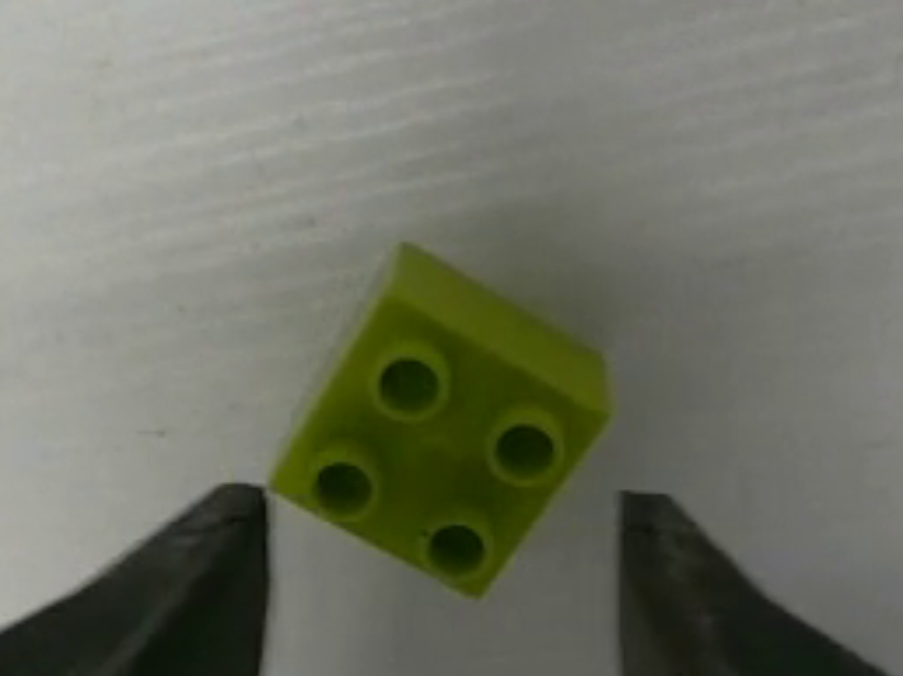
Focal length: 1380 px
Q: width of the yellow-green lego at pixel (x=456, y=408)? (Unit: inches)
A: approximately 1.2 inches
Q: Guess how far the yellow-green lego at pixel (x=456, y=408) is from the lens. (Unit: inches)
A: approximately 6.5 inches
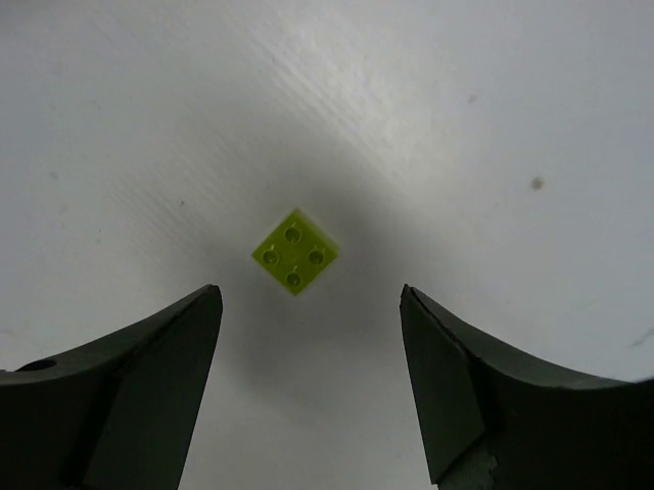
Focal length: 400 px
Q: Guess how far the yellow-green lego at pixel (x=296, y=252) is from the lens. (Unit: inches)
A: approximately 7.8 inches
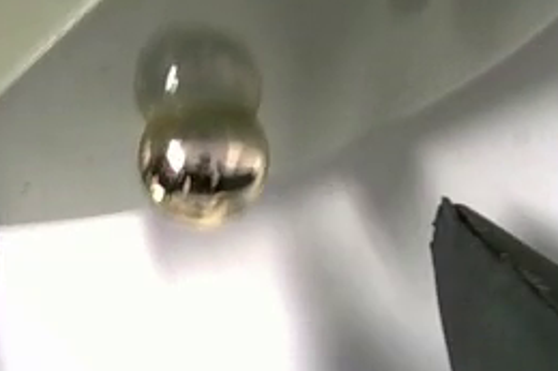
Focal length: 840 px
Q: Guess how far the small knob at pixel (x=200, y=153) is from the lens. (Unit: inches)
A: approximately 5.4 inches
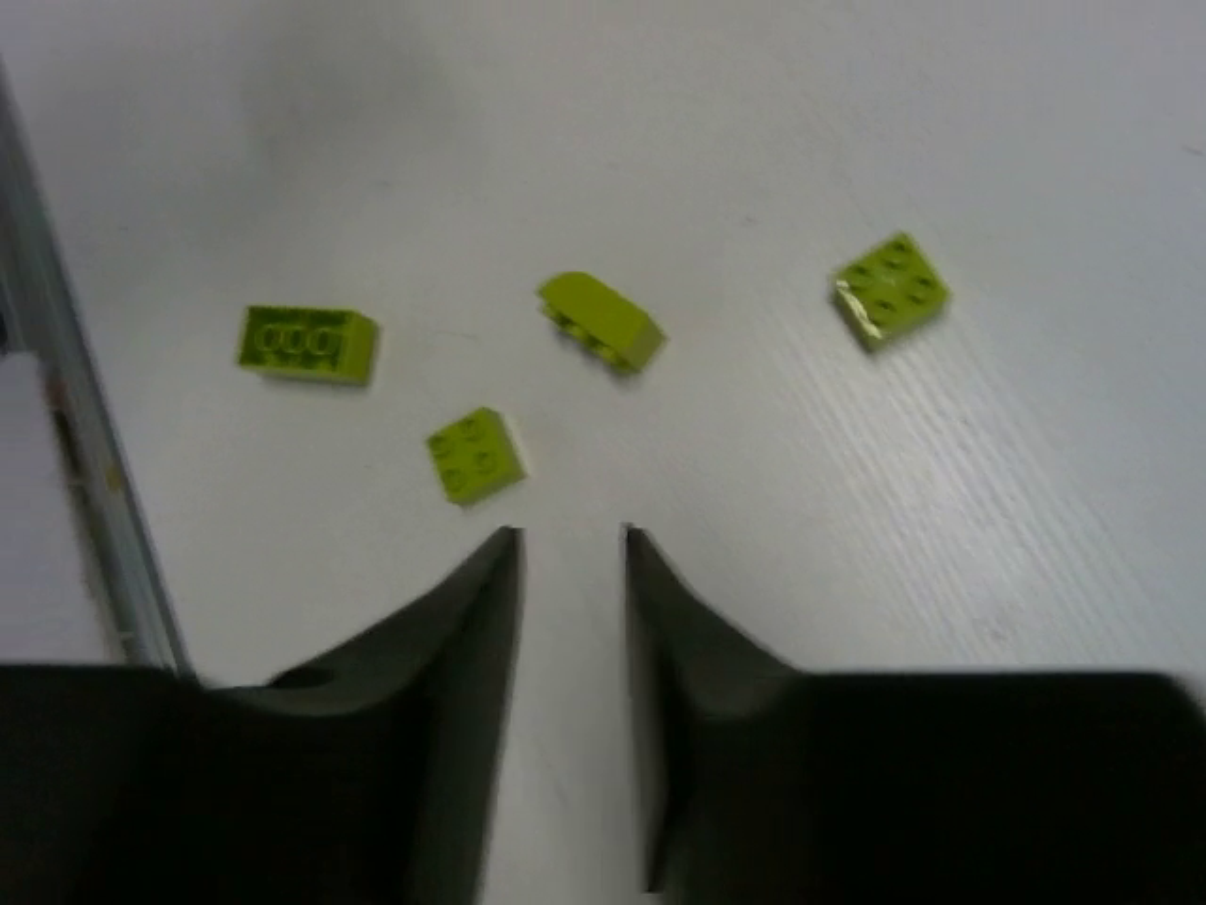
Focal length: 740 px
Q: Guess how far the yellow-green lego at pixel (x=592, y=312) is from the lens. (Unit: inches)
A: approximately 11.6 inches
